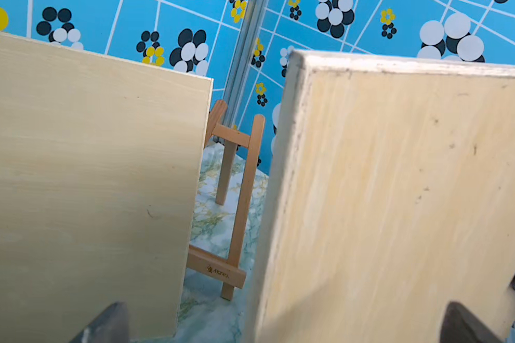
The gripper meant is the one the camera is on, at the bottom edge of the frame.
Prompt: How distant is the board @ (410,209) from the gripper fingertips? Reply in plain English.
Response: Straight-line range from the fingertips to the board @ (410,209): 71 mm.

